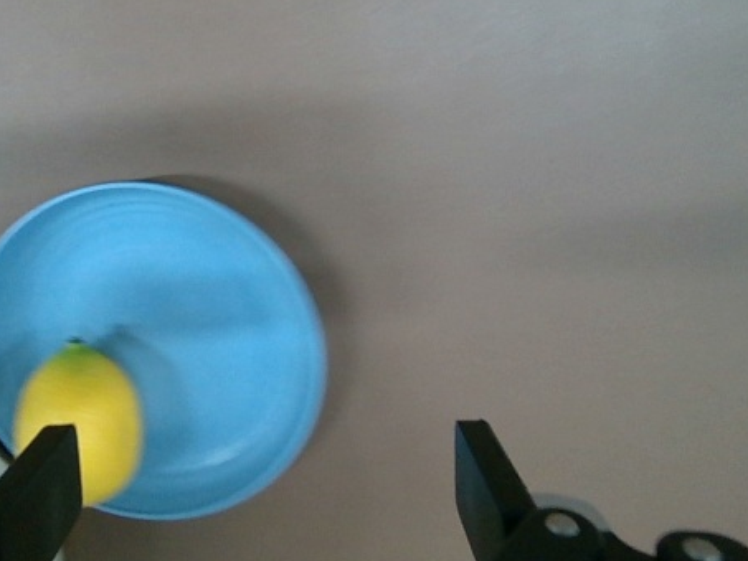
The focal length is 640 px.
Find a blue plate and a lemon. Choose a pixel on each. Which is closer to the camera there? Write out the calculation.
Blue plate: at (151, 271), depth ≈ 35.7 cm
Lemon: at (81, 390), depth ≈ 32.1 cm
Comparison: 32.1 < 35.7
Closer to the camera: lemon
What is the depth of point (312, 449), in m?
0.377
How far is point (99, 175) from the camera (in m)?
0.354
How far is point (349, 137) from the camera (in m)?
0.339
